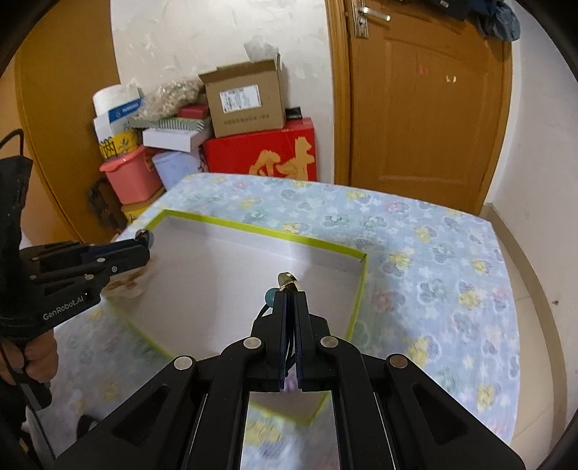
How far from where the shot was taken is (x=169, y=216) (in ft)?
0.944

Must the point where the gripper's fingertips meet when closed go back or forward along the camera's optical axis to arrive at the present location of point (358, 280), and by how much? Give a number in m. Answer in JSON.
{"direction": "forward", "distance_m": 0.074}

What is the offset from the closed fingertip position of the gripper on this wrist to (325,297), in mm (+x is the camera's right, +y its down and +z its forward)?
(34, 14, 71)

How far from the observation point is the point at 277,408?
0.424ft

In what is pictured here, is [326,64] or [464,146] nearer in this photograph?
[326,64]

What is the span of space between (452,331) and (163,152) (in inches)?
35.34

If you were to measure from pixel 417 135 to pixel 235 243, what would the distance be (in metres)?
0.884

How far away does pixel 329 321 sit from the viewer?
0.182m

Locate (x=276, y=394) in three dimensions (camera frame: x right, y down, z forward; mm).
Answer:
(-8, 113, 137)

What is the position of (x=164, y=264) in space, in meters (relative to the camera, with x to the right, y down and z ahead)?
(-0.156, 0.028, 0.251)

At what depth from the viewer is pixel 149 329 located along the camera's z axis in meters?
0.186

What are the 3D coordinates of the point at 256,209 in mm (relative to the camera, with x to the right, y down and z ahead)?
(-44, -46, 311)

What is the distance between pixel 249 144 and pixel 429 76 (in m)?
0.757

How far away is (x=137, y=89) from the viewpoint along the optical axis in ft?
2.079

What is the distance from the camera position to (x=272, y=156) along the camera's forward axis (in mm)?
739

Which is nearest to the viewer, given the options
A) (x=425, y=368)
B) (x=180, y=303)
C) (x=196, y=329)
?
(x=425, y=368)

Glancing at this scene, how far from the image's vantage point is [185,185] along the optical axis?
1.327 ft

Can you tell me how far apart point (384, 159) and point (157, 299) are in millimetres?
932

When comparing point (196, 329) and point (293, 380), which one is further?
point (196, 329)

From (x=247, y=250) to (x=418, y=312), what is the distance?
0.635 ft

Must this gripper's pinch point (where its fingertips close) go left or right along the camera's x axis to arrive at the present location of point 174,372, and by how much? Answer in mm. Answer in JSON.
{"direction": "left", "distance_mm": 38}

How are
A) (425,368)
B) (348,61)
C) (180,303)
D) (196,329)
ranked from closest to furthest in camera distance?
(425,368)
(196,329)
(180,303)
(348,61)

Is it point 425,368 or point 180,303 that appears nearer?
point 425,368

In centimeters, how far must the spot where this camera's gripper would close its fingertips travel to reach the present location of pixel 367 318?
9.3

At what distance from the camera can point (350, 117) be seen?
0.748 meters

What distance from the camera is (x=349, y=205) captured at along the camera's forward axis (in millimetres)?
299

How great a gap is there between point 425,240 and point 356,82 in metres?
0.697
